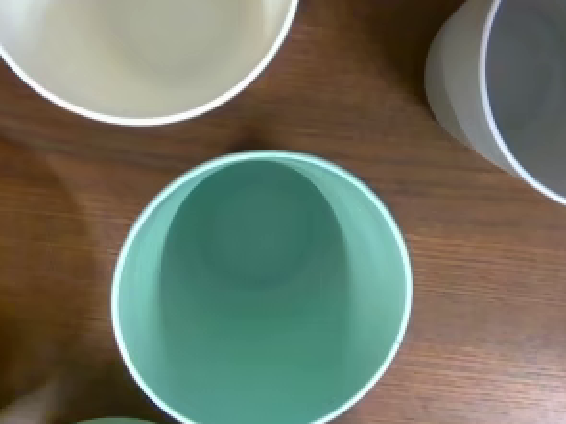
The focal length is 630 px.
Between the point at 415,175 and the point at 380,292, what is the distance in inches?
3.04

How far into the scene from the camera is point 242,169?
23.5 cm

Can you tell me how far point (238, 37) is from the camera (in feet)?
0.73

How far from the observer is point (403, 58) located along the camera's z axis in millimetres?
235

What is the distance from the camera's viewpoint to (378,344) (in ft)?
0.56

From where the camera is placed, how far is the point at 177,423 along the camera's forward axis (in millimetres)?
256

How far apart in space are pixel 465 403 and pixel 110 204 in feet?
0.55

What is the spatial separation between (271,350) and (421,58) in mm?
122

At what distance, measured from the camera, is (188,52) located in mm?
227

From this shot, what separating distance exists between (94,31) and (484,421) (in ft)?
0.72

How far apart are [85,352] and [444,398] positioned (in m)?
0.15

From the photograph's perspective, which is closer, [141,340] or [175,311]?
[141,340]

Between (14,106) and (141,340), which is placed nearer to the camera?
(141,340)

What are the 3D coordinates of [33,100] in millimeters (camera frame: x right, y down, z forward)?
(-92, -41, 230)

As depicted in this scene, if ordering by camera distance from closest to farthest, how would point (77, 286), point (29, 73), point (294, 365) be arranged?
point (29, 73), point (294, 365), point (77, 286)

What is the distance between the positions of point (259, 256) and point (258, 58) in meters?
0.10

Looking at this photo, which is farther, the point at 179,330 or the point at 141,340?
the point at 179,330

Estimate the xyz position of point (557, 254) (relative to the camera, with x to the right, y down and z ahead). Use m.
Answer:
(0.112, 0.017, 0.253)

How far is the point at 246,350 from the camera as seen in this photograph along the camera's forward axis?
0.21m

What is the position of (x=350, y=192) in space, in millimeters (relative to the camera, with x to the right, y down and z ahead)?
(18, -5, 171)

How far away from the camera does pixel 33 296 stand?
244 mm

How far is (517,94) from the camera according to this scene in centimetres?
23.7

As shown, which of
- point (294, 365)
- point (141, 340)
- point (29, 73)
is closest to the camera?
point (29, 73)
